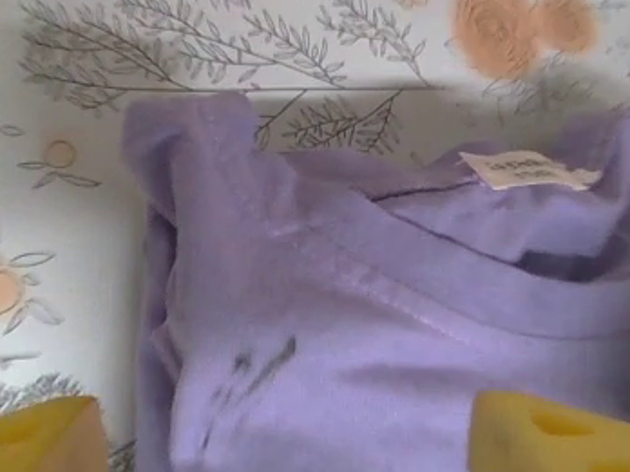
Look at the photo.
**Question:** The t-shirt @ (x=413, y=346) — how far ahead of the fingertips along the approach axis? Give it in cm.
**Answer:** ~6.5 cm.

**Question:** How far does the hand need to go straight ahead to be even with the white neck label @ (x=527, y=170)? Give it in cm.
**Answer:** ~11.5 cm.

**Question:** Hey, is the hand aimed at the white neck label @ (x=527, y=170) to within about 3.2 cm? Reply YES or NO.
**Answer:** NO.

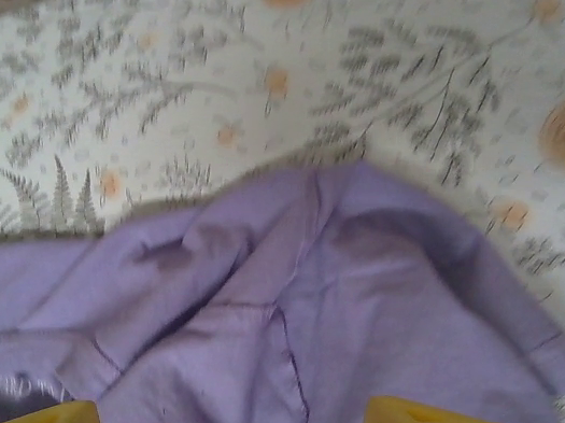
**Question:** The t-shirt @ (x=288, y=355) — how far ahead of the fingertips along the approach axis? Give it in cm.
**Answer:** ~10.5 cm.

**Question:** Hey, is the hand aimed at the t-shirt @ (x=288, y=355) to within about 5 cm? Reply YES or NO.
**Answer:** NO.

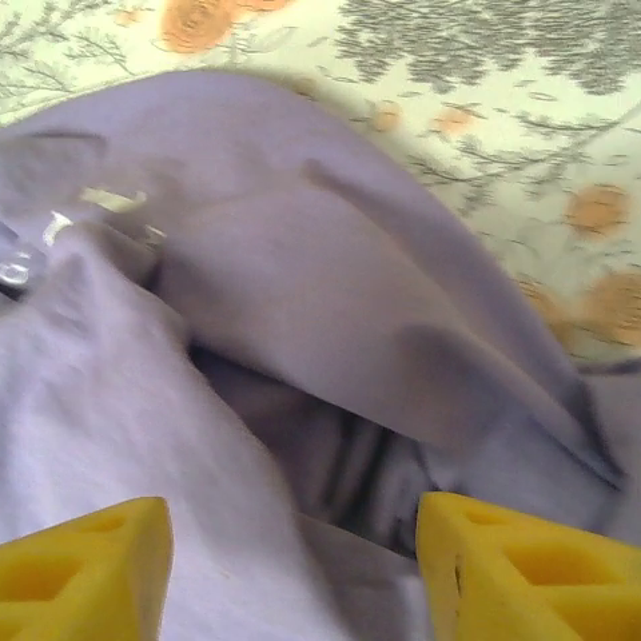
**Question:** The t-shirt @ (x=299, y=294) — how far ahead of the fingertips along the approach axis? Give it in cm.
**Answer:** ~8.1 cm.

